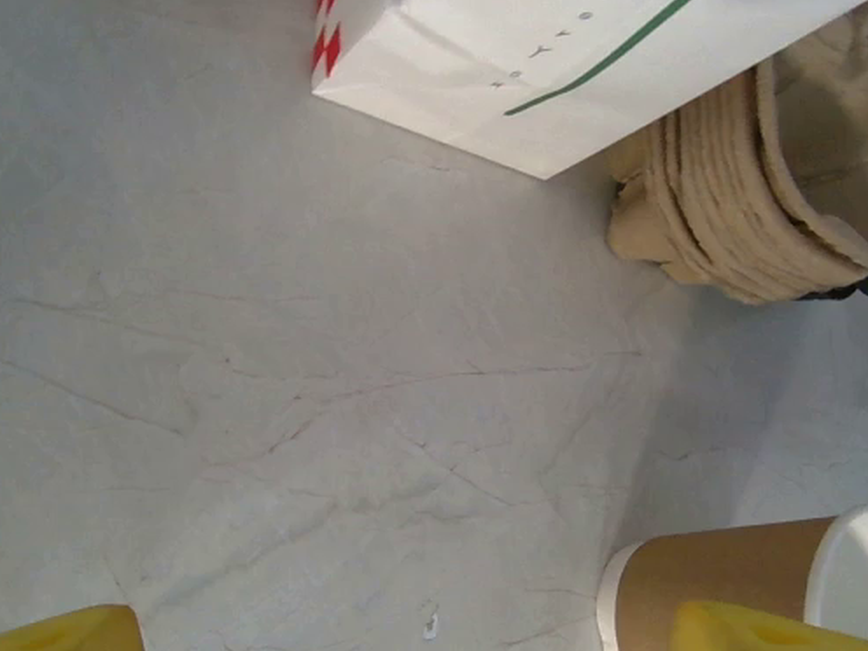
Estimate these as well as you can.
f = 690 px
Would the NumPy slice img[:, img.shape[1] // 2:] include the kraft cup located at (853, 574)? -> Yes.
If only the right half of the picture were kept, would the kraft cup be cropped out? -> No.
